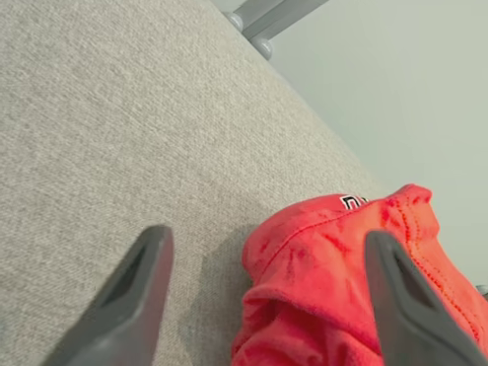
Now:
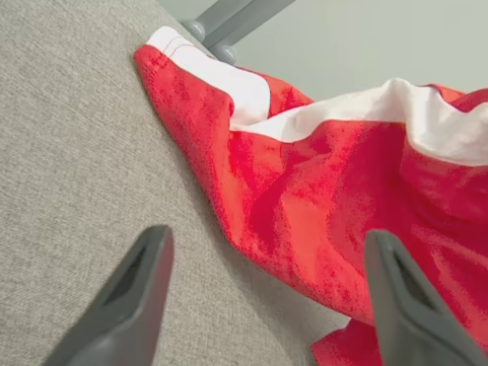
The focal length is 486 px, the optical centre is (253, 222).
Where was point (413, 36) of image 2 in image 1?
[458, 34]
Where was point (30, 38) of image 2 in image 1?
[83, 35]
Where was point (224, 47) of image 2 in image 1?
[261, 41]
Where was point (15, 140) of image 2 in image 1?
[68, 148]
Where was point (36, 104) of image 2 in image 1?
[90, 107]
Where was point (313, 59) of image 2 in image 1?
[353, 55]
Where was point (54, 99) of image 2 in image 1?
[107, 101]
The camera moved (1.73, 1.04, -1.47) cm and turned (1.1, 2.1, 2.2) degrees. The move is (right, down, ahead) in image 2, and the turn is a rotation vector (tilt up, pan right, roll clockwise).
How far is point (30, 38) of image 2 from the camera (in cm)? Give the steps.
In image 1: (83, 35)
Lens distortion: small
Without the rotation = (83, 35) rotated by (-1.1, -2.1, -2.2) degrees = (57, 50)
Parallax in x = 57 - 30 = 27 px
Pixels from centre = 57 - 253 = -196 px
Depth = (focal length × move right - pixels from centre × move ahead) / parallax = (486 × 1.73 - (-196) × (-1.47)) / 27 = (840.78 - 288.12) / 27 = 552.66 / 27 = 20.5 cm
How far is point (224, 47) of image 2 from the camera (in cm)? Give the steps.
In image 1: (261, 41)
Lens distortion: small
Without the rotation = (261, 41) rotated by (-1.1, -2.1, -2.2) degrees = (236, 52)
Parallax in x = 236 - 224 = 12 px
Pixels from centre = 236 - 253 = -17 px
Depth = (focal length × move right - pixels from centre × move ahead) / parallax = (486 × 1.73 - (-17) × (-1.47)) / 12 = (840.78 - 24.99) / 12 = 815.79 / 12 = 68.0 cm
